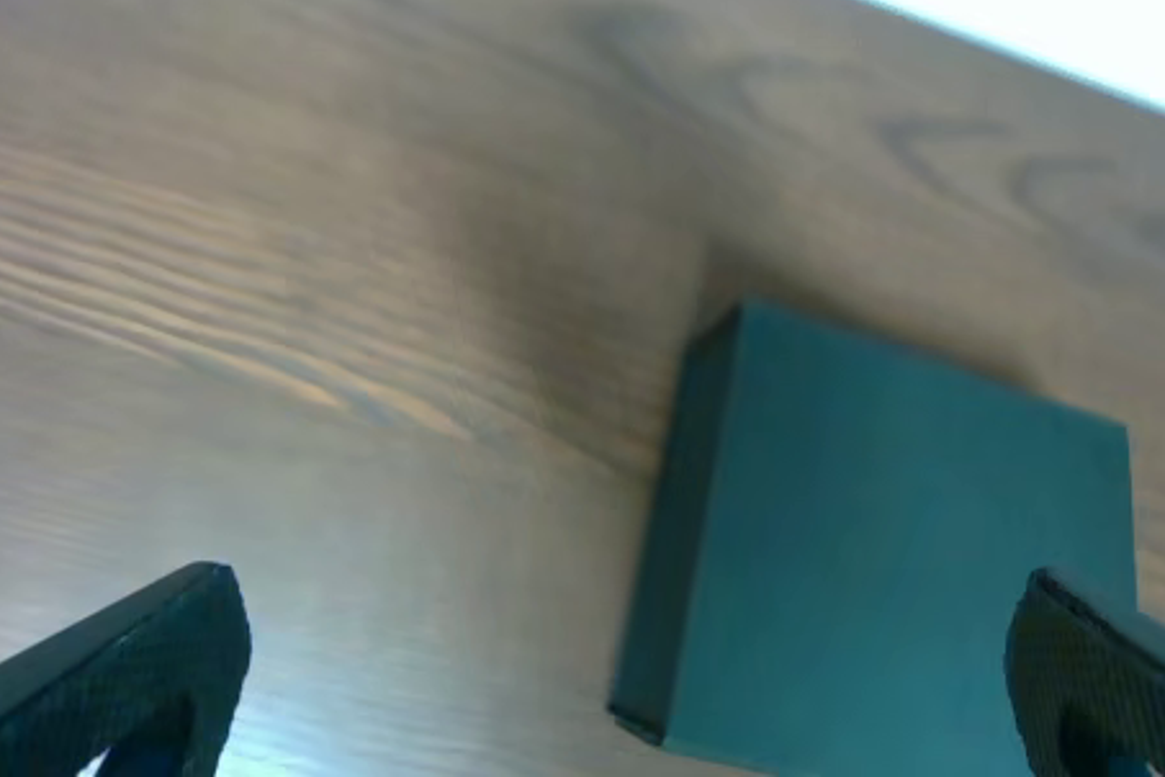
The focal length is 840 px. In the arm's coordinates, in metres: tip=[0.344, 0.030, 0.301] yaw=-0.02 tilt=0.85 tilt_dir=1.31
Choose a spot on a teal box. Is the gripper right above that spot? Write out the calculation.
Teal box: pixel (880, 482)
Spot straight below the gripper: (438, 623)
Offset right in the picture ≈ 0.173 m
Offset up in the picture ≈ 0.056 m
Picture right, in the arm's axes = (cos(yaw), sin(yaw)) = (cos(-0.02), sin(-0.02)) = (1.000, -0.020)
Picture up, in the arm's axes = (-sin(yaw), cos(yaw)) = (0.020, 1.000)
Move = offset right × picture right + offset up × picture up = 0.173 × (1.000, -0.020) + 0.056 × (0.020, 1.000) = (0.174, 0.053) m
New position = tip + move = (0.344, 0.030) + (0.174, 0.053) = (0.518, 0.083) m
Length of the move = √(0.174² + 0.053²) = 0.182 m
Lined up (within 0.02 m)? 0.182 ≥ 0.02, so no
